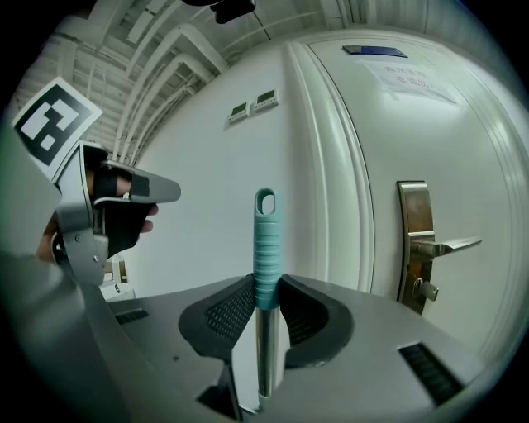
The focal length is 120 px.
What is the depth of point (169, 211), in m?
0.541
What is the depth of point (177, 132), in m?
0.728
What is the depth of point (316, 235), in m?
0.206
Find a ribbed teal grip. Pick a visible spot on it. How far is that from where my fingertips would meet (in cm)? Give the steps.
Where the fingertips would meet: at (258, 270), depth ≈ 10.7 cm
Ribbed teal grip: at (267, 249), depth ≈ 9.6 cm
Ahead = object depth - fingertip depth = 9.6 - 10.7 = -1.1 cm
Right of the fingertips ≈ 0.8 cm
Down from the fingertips ≈ -2.3 cm
Distance = √(ahead² + right² + down²) = √((-1.1)² + 0.8² + (-2.3)²) = 2.7 cm
